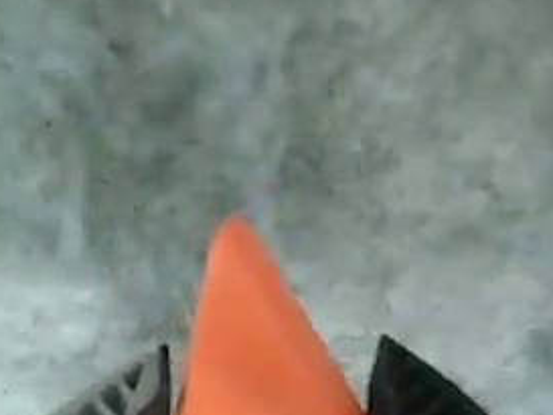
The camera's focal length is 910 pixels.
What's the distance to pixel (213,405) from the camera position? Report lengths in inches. 4.6 in
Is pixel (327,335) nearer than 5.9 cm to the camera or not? No
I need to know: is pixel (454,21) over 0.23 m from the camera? No
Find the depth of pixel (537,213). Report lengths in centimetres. 13.8 cm
